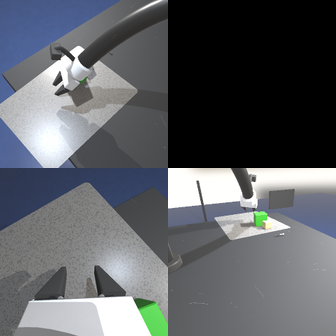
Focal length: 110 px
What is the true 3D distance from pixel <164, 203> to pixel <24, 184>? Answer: Around 1.312 m
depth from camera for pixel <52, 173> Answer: Around 1.144 m
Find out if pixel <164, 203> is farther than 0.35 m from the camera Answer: No
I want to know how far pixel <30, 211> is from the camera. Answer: Around 1.022 m
